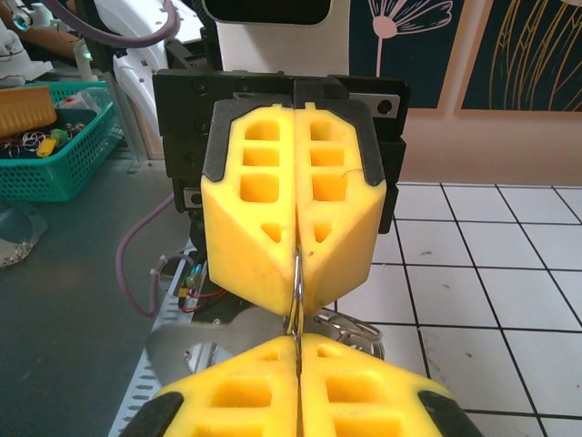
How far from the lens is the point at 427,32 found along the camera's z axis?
573mm

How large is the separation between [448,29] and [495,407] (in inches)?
21.21

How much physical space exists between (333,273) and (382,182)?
29 millimetres

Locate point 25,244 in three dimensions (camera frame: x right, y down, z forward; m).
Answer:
(-0.407, 0.034, 0.545)

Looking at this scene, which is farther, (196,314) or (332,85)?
(196,314)

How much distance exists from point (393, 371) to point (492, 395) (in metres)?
0.392

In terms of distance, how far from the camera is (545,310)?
452 mm

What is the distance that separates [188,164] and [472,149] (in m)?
0.681

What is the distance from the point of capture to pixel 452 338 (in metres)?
0.426

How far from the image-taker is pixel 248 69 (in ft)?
0.485

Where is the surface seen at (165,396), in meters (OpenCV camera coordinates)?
(-0.022, 0.031, 0.064)

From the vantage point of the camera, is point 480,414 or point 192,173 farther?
point 480,414

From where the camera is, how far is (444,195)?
63.7cm

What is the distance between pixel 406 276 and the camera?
0.501 m

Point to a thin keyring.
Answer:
(295, 314)

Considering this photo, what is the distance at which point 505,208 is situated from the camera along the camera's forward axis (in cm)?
60.5

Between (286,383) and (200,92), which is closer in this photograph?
(286,383)

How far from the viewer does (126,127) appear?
2.277 ft
